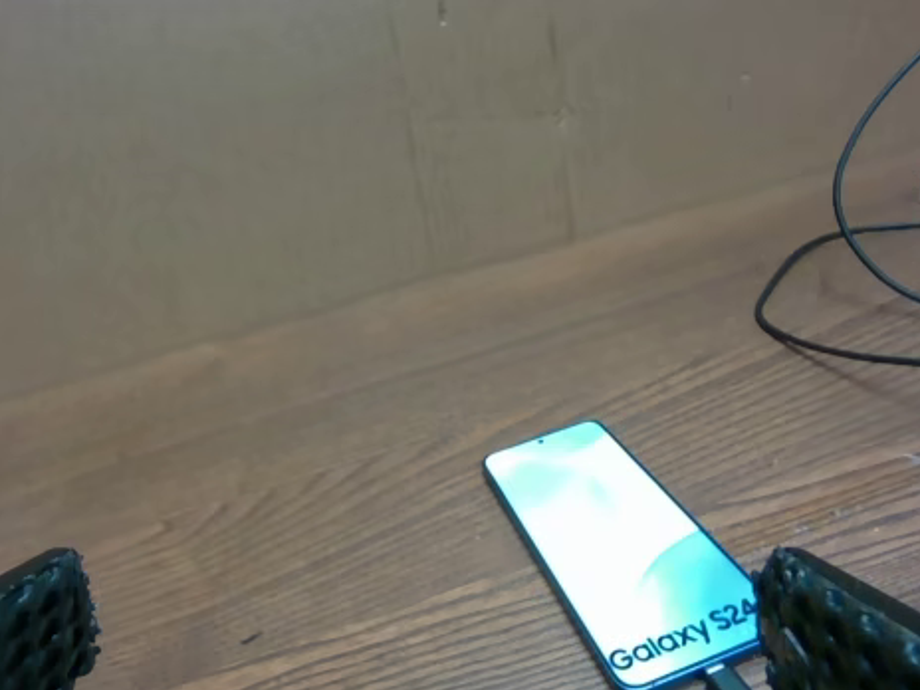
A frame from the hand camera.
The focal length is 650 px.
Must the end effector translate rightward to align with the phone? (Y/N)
Y
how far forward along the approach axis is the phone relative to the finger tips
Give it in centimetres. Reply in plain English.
13.2 cm more.
